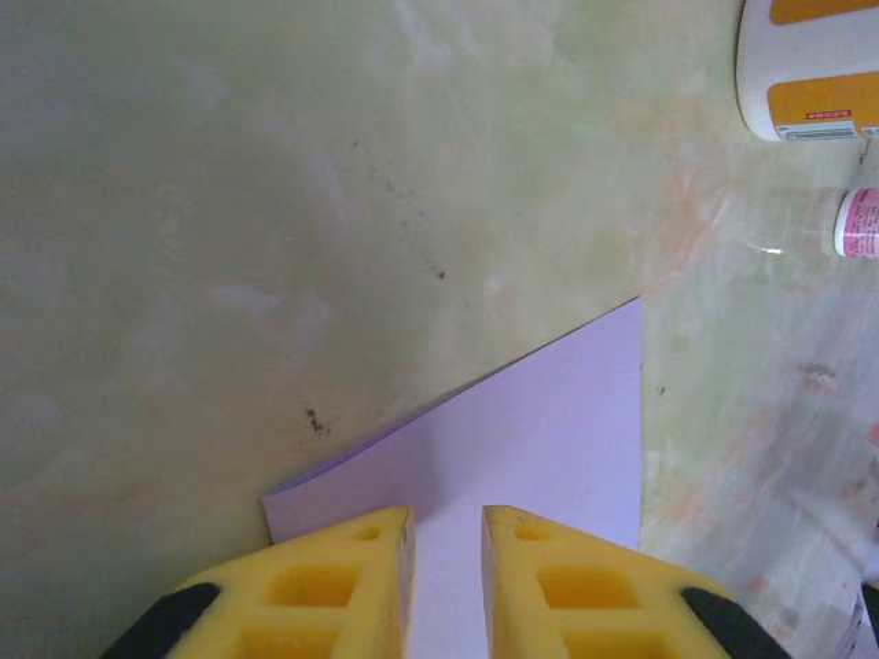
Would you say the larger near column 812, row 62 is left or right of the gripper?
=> Hmm, right.
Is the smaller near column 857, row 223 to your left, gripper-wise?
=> No
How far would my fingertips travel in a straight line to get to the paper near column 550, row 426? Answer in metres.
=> About 0.033 m.
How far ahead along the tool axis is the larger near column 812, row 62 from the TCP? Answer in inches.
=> 2.9 in forward.
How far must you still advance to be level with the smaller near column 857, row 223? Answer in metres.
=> 0.147 m or so.
